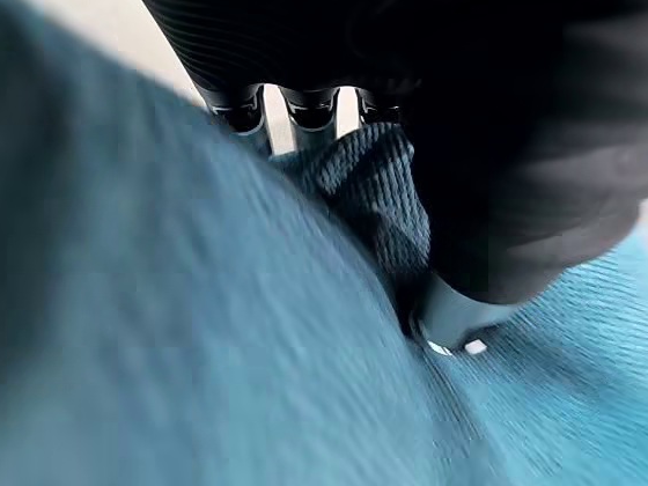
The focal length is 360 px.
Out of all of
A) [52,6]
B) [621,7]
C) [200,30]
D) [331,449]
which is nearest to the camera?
[621,7]

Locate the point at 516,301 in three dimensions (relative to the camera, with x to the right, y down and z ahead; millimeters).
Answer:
(40, 12, 73)

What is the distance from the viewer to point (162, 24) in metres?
0.086

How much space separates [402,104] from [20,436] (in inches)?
2.90

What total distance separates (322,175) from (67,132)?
0.192ft

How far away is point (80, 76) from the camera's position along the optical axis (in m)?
0.058

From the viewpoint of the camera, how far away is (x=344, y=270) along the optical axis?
0.082 m

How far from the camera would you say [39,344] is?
45mm

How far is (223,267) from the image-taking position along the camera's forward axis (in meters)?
0.064

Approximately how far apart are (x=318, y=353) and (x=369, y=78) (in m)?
0.058

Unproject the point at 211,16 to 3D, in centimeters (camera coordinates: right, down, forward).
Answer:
(-2.1, -4.3, 7.6)

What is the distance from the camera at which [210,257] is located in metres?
0.063

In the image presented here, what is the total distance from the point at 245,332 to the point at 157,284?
0.050 ft

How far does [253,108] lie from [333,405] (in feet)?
0.336

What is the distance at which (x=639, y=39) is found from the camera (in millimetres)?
38

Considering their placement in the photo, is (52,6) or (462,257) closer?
(462,257)

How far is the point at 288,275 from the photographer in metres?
0.071

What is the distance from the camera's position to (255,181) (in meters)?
0.073

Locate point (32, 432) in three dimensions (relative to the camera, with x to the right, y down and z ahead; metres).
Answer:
(-0.032, 0.021, 0.040)

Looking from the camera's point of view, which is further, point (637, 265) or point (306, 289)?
point (637, 265)

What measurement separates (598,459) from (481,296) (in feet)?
0.192

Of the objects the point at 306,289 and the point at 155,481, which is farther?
the point at 306,289

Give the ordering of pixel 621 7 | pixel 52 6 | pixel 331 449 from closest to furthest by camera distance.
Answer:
pixel 621 7 < pixel 331 449 < pixel 52 6
